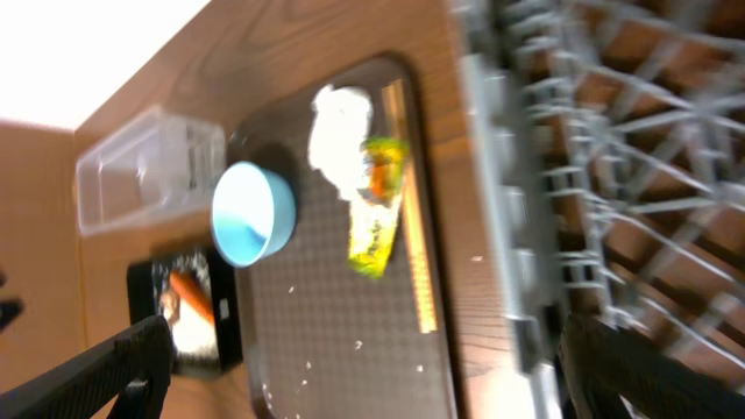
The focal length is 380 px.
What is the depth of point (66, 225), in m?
0.918
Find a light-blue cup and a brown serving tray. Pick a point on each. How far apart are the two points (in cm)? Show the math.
Light-blue cup: at (254, 213), depth ≈ 49.9 cm
Brown serving tray: at (342, 359), depth ≈ 41.4 cm
Offset in the image plane ≈ 20.0 cm
Depth offset = 49.9 − 41.4 = 8.5 cm
Distance = √(offset in the image plane² + depth offset²) = √(20.0² + 8.5²) = 21.7 cm
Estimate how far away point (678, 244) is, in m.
0.233
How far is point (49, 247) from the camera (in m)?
0.885
